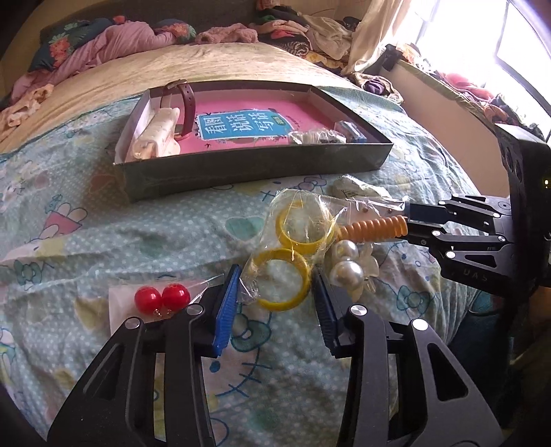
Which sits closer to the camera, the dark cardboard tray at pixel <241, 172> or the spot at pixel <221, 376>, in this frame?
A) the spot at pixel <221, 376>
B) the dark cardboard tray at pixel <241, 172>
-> A)
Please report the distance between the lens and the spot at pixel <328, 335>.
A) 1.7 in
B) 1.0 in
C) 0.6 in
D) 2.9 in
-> D)
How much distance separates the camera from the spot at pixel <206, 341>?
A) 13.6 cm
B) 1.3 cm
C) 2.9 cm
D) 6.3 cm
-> D)
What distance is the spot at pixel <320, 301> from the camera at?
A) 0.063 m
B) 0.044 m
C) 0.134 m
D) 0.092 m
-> D)
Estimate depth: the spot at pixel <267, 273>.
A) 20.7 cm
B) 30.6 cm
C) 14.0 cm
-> C)
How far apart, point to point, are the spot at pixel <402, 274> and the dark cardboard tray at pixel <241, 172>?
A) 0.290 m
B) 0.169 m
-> B)
